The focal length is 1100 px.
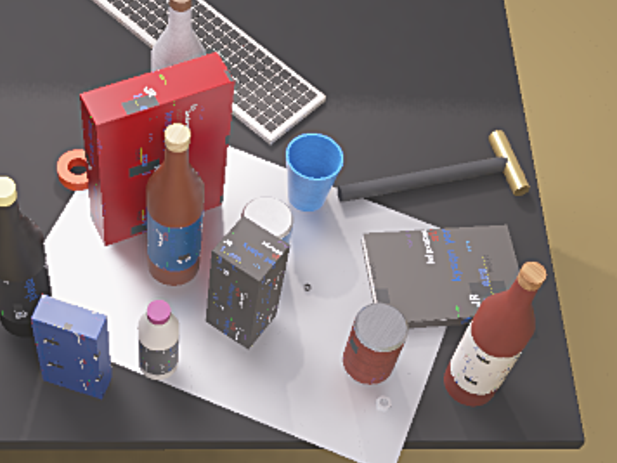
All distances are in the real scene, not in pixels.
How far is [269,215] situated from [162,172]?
0.19 metres

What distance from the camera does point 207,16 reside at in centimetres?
184.9

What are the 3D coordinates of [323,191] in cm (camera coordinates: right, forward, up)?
(2.2, 163.0, 5.8)

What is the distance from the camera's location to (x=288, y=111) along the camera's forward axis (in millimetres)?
1760

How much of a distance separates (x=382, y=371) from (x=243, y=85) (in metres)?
0.55

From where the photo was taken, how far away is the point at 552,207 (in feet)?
8.95

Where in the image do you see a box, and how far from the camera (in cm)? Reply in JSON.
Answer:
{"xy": [246, 281], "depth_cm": 140.1}

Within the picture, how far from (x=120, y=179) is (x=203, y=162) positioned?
12.7 centimetres

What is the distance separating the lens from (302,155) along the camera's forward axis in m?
1.66

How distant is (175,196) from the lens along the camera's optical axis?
1.41m

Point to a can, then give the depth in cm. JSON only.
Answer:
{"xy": [375, 344], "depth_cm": 144.2}

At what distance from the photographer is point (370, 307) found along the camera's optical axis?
1.47 meters

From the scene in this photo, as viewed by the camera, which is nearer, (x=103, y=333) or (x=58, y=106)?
(x=103, y=333)

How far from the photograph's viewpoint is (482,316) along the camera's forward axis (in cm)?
138.7

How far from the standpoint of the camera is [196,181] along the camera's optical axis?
4.677 ft

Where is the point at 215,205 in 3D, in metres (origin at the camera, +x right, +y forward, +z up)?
(-0.139, 1.658, 0.039)

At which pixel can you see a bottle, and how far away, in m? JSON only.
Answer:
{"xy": [158, 340], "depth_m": 1.407}

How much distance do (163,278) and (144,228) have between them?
0.299ft
